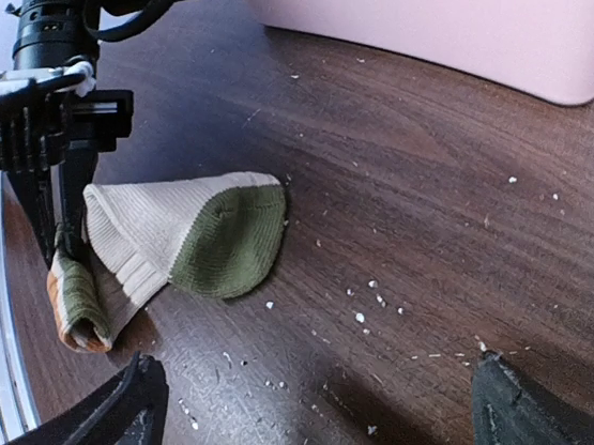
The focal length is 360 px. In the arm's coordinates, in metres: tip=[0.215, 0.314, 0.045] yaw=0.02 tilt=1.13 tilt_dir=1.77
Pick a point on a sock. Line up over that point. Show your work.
Sock: at (204, 235)
Where the gripper would land: (354, 393)
Error right in the picture ≈ -0.053 m
Error up in the picture ≈ 0.064 m
Picture right, in the arm's axes = (cos(yaw), sin(yaw)) = (cos(0.02), sin(0.02)) = (1.000, 0.020)
Picture up, in the arm's axes = (-sin(yaw), cos(yaw)) = (-0.020, 1.000)
Move = error right × picture right + error up × picture up = -0.053 × (1.000, 0.020) + 0.064 × (-0.020, 1.000) = (-0.054, 0.063) m
New position = tip + move = (0.215, 0.314) + (-0.054, 0.063) = (0.161, 0.377) m
Length of the move = √((-0.054)² + 0.063²) = 0.083 m
Lined up already (within 0.02 m)? 0.083 ≥ 0.02, so no
